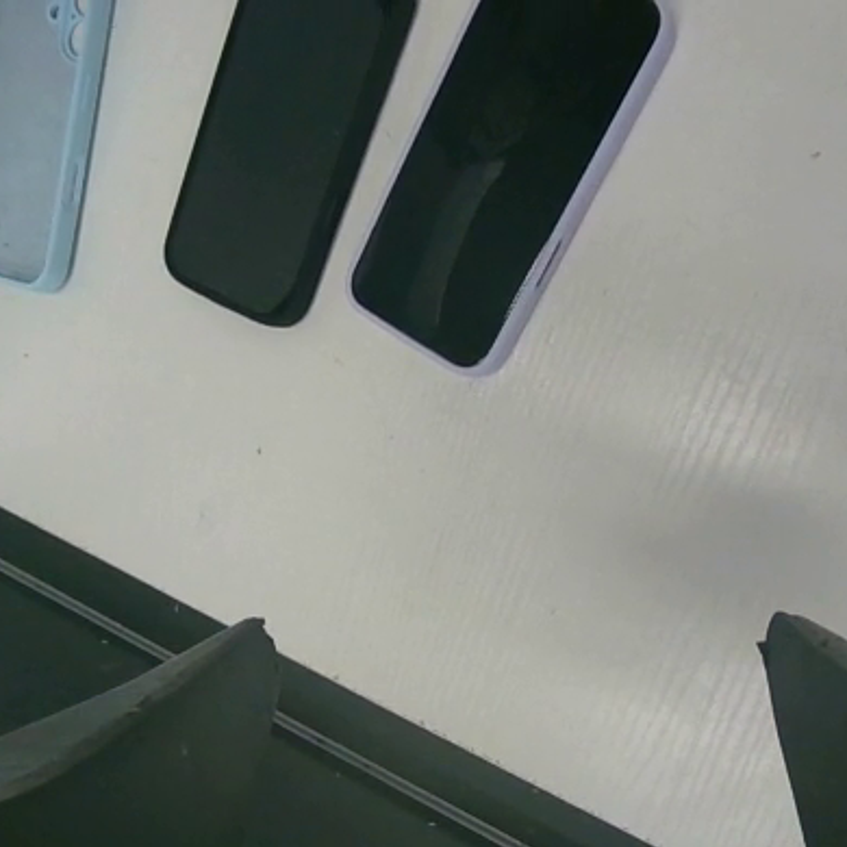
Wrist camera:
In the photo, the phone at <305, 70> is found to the left of the gripper.
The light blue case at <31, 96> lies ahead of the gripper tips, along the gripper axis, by 33.3 cm.
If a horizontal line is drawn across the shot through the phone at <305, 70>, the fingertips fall below it.
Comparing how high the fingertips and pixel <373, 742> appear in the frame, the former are higher.
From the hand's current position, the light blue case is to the left.
